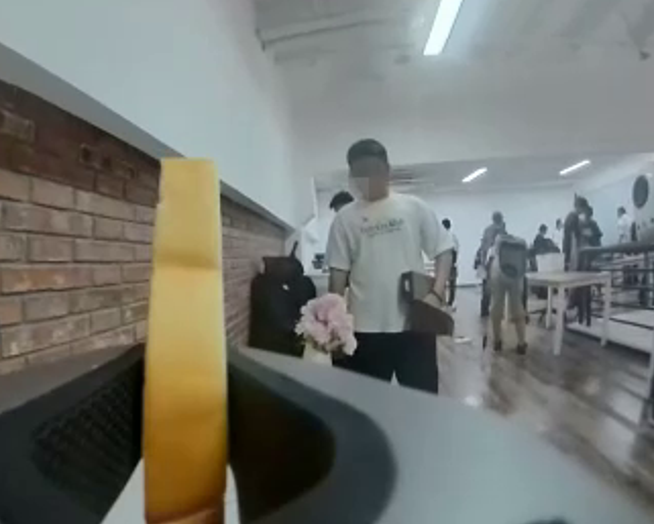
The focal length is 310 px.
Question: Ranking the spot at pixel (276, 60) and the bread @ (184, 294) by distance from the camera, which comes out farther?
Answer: spot at pixel (276, 60)

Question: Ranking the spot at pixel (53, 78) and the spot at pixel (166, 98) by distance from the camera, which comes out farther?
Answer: spot at pixel (166, 98)

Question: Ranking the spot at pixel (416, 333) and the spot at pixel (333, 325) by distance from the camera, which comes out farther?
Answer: spot at pixel (416, 333)

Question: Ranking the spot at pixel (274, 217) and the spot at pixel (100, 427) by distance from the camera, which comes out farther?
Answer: spot at pixel (274, 217)

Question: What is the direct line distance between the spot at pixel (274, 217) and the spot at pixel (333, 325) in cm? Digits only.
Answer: 164.8

